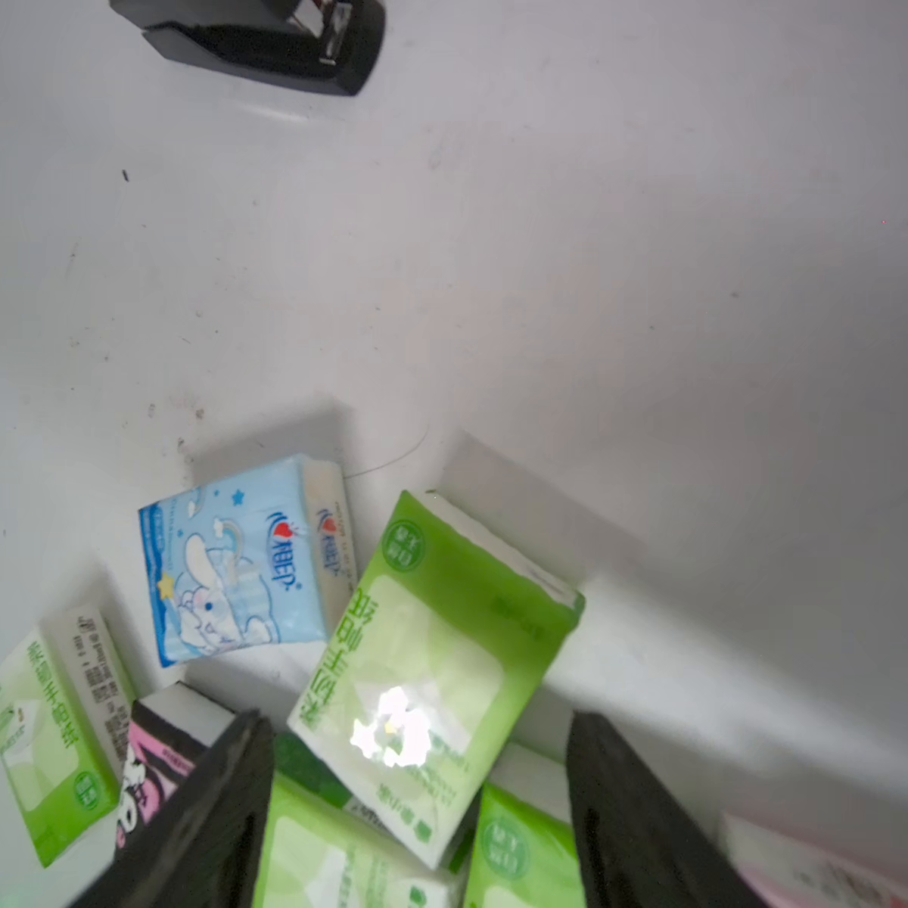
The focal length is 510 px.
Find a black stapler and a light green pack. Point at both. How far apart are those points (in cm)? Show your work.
Black stapler: pixel (307, 45), depth ≈ 16.7 cm
Light green pack: pixel (458, 622), depth ≈ 12.2 cm
Gap in the image plane ≈ 16.8 cm
Depth gap = 16.7 - 12.2 = 4.5 cm
Total distance = √(gap in the image plane² + depth gap²) = √(16.8² + 4.5²) = 17.4 cm
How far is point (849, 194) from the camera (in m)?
0.117
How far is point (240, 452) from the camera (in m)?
0.189
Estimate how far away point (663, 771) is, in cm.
13.1
